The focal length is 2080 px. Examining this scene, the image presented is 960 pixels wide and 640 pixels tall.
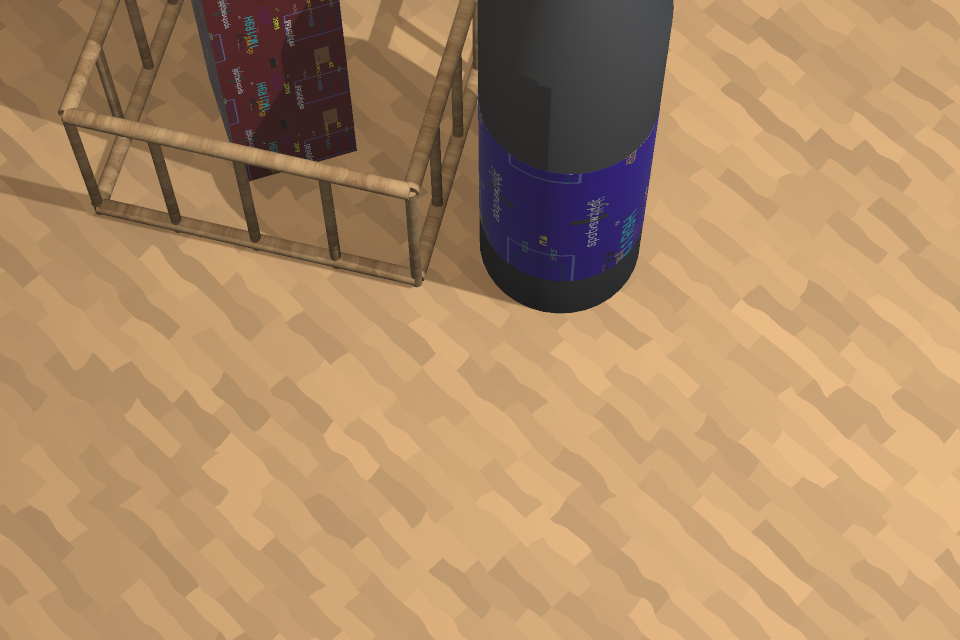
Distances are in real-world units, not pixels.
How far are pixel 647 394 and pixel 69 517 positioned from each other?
1.013ft

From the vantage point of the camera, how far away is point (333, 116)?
1123 millimetres

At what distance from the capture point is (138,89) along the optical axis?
1.170 metres

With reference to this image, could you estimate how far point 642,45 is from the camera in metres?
0.910

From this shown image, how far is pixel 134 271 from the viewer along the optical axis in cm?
113.3

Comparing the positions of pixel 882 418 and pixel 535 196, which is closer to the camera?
pixel 535 196

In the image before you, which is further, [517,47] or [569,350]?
[569,350]

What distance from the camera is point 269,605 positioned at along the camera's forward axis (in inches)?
41.46

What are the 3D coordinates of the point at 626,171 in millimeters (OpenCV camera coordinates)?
(70, -71, 998)

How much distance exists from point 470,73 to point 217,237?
17.2 cm

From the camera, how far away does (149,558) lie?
1064mm

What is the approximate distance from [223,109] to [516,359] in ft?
0.676

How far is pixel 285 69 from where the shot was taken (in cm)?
106.7

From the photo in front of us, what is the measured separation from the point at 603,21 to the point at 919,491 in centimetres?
33.5

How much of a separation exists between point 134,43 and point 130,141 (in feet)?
0.226

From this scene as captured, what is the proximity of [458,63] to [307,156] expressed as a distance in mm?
116

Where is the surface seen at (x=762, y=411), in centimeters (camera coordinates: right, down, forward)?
(14.9, 4.8, 109.7)

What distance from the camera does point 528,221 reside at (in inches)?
40.70

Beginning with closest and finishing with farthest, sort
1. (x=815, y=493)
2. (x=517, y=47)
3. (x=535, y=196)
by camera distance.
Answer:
(x=517, y=47), (x=535, y=196), (x=815, y=493)

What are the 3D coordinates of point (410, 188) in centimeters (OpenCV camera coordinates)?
(-3.5, -6.5, 103.3)

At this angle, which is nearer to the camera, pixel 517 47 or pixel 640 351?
pixel 517 47

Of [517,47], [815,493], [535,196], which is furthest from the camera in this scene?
[815,493]

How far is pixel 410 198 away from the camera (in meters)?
1.036
